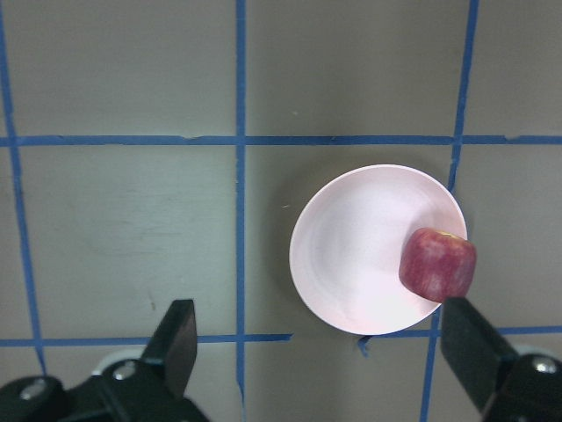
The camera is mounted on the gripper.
Moving forward 0.56 meters, would the gripper's fingertips go farther than the apple?

yes

Would moving the gripper to the right take it toward the apple?

yes

Which sideways direction is away from the plate at 354,228 for the gripper, left or right?

left

